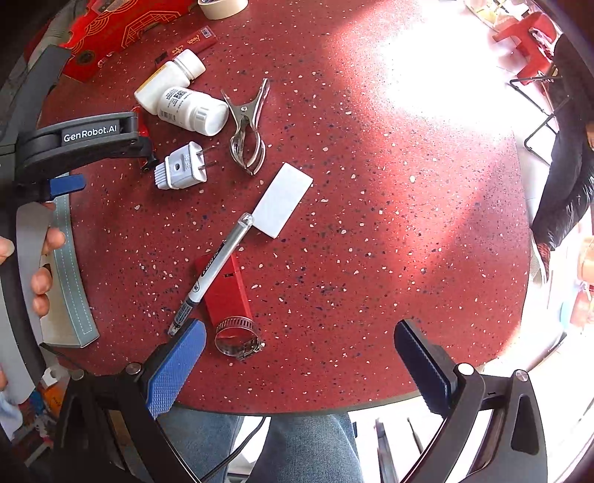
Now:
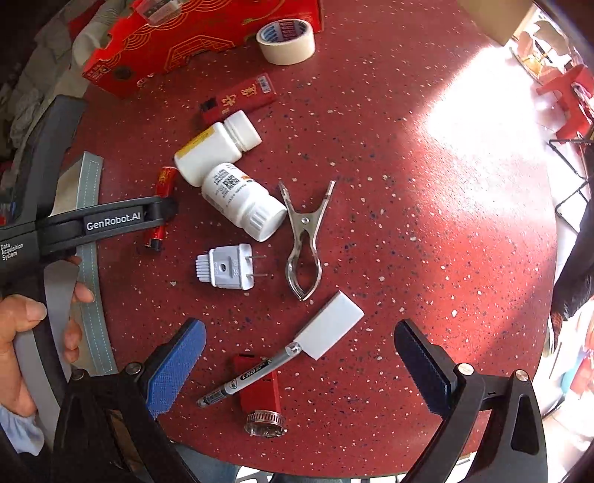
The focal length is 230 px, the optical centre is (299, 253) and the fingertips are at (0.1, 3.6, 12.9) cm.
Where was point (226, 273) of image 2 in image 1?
[180, 170]
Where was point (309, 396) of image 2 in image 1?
[279, 292]
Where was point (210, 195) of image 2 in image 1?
[163, 109]
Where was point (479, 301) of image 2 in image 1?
[437, 167]
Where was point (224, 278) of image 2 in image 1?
[179, 175]
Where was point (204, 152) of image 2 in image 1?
[157, 82]
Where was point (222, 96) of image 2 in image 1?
[172, 49]
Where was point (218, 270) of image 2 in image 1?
[173, 170]
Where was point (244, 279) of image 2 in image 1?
[195, 171]
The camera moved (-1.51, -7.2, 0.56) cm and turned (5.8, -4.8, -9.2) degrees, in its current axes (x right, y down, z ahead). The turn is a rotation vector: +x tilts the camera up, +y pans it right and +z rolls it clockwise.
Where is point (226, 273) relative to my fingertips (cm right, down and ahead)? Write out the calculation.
Match in image 1: (180, 170)
Lens distortion: too large to triangulate
Estimated depth ≈ 15.6 cm
Right of the camera ≈ -5.1 cm
Down from the camera ≈ 1.4 cm
From the fingertips = (right, down, depth) - fingertips = (-5.1, 1.4, 15.6) - (0.1, 3.6, 12.9) = (-5.2, -2.2, 2.7) cm
Between the fingers? no
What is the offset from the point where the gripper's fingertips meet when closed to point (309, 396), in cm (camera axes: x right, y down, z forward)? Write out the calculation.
Match in image 1: (279, 292)
Lens distortion: too large to triangulate
Estimated depth ≈ 16.6 cm
Right of the camera ≈ 0.9 cm
Down from the camera ≈ 12.1 cm
From the fingertips = (right, down, depth) - fingertips = (0.9, 12.1, 16.6) - (0.1, 3.6, 12.9) = (0.8, 8.5, 3.7) cm
Between the fingers? no
